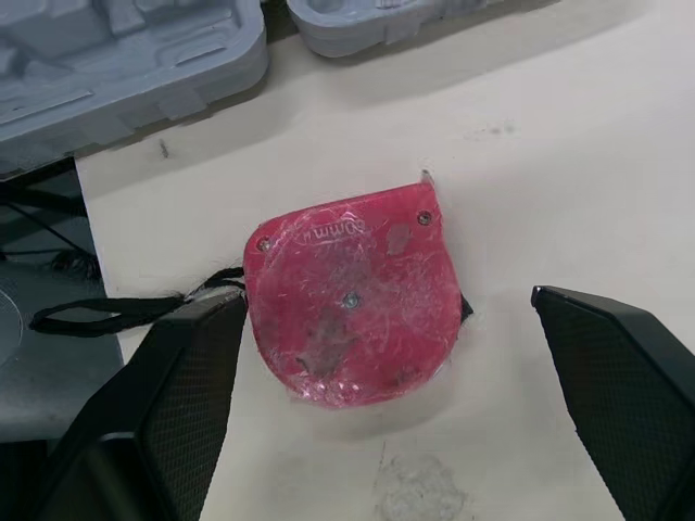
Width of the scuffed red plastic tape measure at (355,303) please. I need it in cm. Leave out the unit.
5.3
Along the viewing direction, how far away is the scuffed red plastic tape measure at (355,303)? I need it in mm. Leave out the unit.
109
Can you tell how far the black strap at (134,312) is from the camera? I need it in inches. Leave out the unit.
5.0
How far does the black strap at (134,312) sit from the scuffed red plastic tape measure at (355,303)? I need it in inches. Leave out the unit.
2.7
